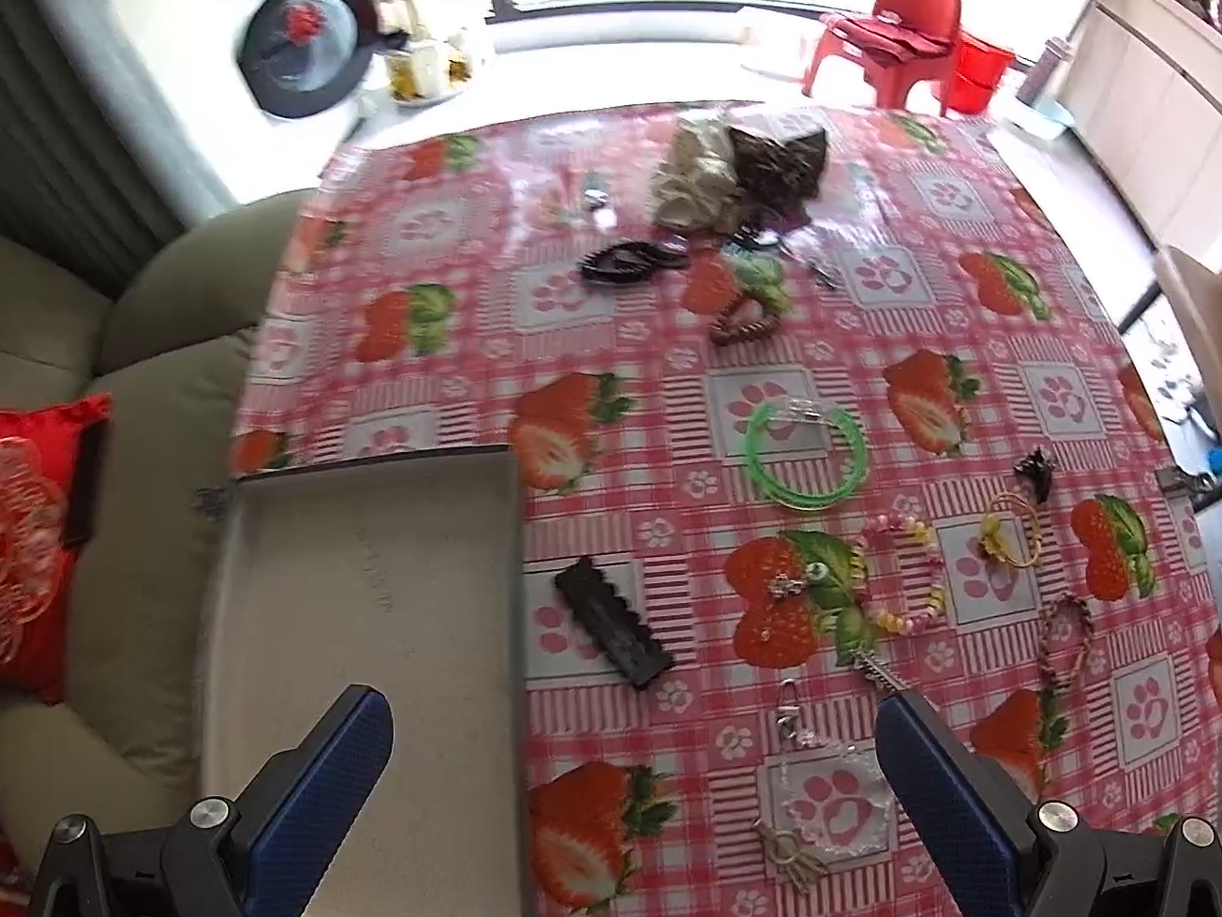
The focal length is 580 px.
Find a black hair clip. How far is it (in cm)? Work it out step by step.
Position in the image: (601, 609)
Endpoints: (566, 567), (655, 676)
Span in the image = sqrt((655 - 566)^2 + (676 - 567)^2) = 141 px
True span: about 7.8 cm
Depth = focal length * true span / span in the image = 580 * 7.8 / 141 = 32.1 cm
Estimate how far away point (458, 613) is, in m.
0.321
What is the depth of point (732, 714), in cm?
29.7
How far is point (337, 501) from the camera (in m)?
0.350
